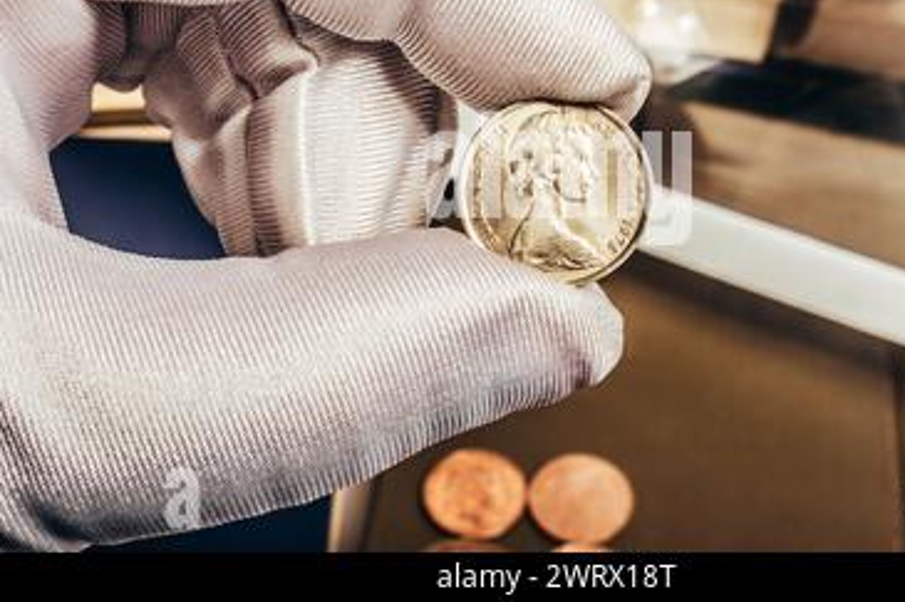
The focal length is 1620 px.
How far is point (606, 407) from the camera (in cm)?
30.9
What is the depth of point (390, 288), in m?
0.19
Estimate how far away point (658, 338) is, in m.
0.31
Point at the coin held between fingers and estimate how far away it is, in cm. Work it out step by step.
Location: (556, 189)
Opposite edges: (464, 157), (645, 221)
Size in pixels = √((645 - 464)² + (221 - 157)²) = 192 px
Actual size ≈ 2.5 cm
Distance from the camera = focal length × actual size / size in pixels = 1620 × 2.5 / 192 = 21.1 cm
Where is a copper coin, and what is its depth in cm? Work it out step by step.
Location: (474, 494)
Opposite edges: (422, 491), (524, 496)
Size in pixels = √((524 - 422)² + (496 - 491)²) = 102 px
Actual size ≈ 1.9 cm
Distance from the camera = focal length × actual size / size in pixels = 1620 × 1.9 / 102 = 30.2 cm
